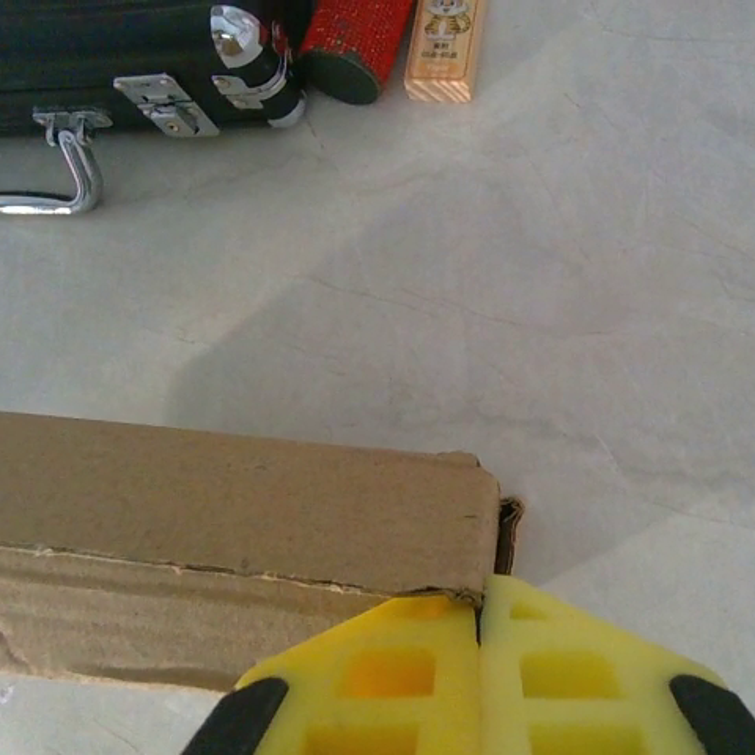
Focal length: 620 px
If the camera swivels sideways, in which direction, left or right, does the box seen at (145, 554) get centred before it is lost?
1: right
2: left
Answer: 2: left
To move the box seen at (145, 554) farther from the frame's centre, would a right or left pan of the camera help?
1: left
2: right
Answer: 2: right
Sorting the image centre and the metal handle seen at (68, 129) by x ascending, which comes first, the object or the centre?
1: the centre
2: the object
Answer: 2: the object
